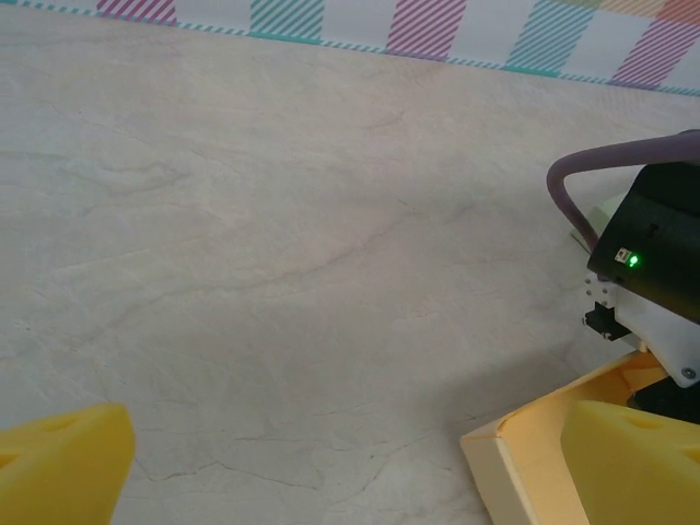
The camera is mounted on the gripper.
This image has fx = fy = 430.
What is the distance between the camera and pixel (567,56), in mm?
Pixel (567,56) sits about 596 mm away.
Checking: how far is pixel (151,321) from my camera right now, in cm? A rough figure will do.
The camera is 29 cm from pixel (151,321).
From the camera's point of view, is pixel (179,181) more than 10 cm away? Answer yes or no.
Yes.
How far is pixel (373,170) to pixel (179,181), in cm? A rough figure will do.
It comes to 17 cm.
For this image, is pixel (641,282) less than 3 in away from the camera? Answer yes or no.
No.
